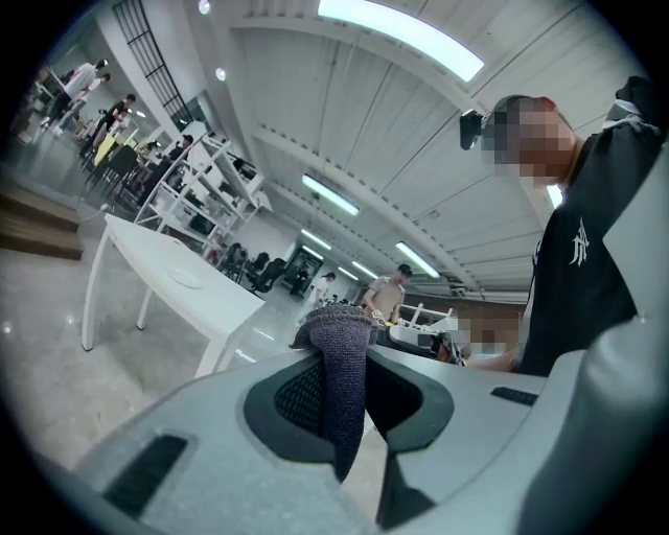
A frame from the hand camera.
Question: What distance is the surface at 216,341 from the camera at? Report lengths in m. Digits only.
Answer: 0.449

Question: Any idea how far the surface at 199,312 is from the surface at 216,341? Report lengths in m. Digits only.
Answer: 0.118

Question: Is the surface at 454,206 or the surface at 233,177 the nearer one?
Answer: surface at 454,206

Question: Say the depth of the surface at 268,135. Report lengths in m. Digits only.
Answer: 2.440

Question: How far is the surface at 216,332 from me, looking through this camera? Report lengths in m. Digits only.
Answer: 0.444

